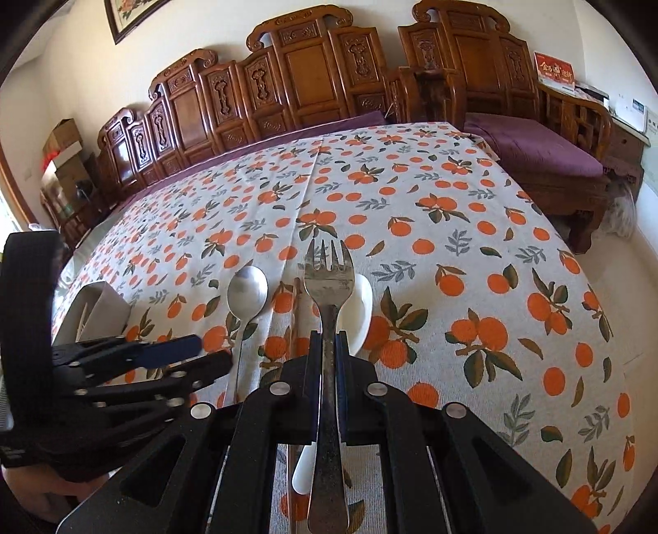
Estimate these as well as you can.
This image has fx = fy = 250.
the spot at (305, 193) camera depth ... 33.7 centimeters
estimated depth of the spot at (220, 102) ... 99.7 centimeters
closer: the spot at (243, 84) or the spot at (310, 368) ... The spot at (310, 368)
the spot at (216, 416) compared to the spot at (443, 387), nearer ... The spot at (216, 416)
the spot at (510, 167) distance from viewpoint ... 51.7 centimeters
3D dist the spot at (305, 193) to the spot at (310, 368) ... 28.8 centimeters
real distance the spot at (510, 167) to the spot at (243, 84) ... 120.6 centimeters
